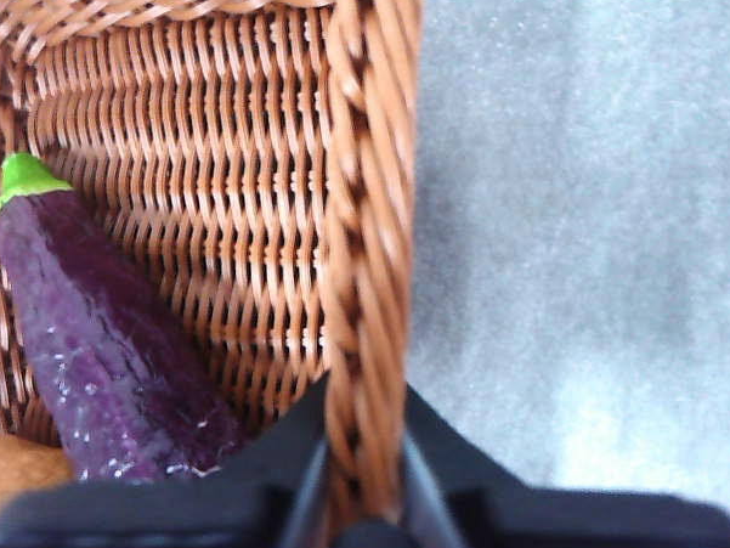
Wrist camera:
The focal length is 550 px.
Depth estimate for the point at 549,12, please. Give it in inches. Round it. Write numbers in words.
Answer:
Five inches
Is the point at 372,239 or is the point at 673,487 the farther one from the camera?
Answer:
The point at 673,487
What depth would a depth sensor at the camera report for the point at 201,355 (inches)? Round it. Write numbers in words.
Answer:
Six inches
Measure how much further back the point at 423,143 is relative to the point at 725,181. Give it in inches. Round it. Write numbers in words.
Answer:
One inch
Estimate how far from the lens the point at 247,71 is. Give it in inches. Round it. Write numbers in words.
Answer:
Six inches
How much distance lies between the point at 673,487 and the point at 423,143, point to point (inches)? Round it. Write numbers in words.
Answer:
Four inches
